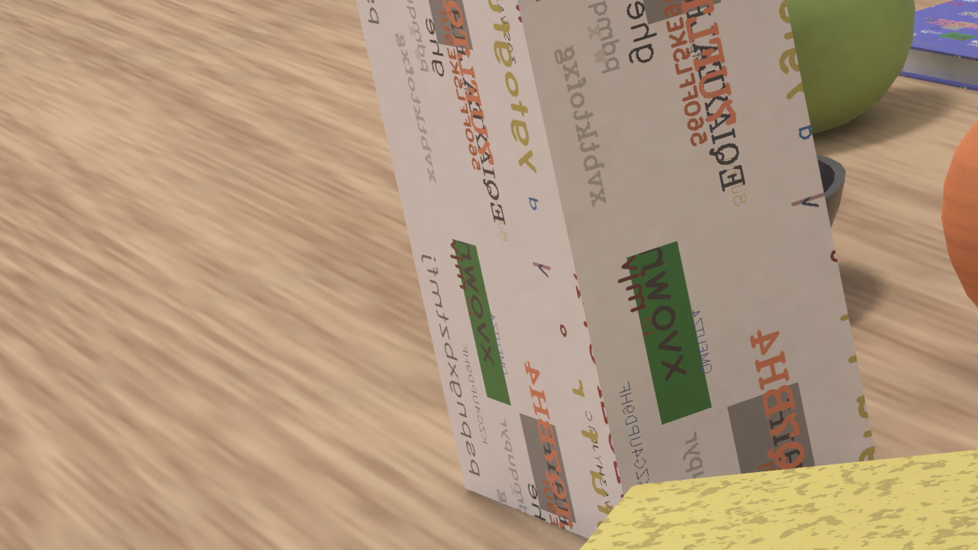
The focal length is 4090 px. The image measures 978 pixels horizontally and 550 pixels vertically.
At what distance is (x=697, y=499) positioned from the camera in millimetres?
859

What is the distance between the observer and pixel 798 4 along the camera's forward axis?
1259 mm

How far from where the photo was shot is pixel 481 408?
3.216 feet

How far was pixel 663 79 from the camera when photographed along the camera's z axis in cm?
91.0

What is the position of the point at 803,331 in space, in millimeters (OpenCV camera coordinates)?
(72, 13, 934)

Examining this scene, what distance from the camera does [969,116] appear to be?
1280 mm

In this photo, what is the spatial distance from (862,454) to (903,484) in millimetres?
107

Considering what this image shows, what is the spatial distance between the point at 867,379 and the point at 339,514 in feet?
0.449

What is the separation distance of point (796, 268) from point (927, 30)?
17.59 inches

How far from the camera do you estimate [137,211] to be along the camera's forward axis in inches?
55.42

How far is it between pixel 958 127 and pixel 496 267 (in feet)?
1.169

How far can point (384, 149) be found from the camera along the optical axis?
1.421 meters

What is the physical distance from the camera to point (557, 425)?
94.2cm

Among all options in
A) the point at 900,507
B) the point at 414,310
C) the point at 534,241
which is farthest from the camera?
the point at 414,310

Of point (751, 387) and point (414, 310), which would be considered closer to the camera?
point (751, 387)

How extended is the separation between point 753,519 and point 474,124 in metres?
0.141

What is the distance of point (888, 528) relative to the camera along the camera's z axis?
2.671 feet

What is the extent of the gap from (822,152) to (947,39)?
91 millimetres

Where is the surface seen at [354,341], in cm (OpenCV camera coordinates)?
(-3.8, 1.9, 117.2)

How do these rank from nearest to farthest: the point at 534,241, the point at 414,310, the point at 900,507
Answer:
the point at 900,507 → the point at 534,241 → the point at 414,310

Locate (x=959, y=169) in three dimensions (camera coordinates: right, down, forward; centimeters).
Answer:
(11.4, -2.6, 99.2)

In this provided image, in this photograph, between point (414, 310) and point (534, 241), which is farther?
point (414, 310)

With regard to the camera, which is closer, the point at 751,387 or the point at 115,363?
the point at 751,387
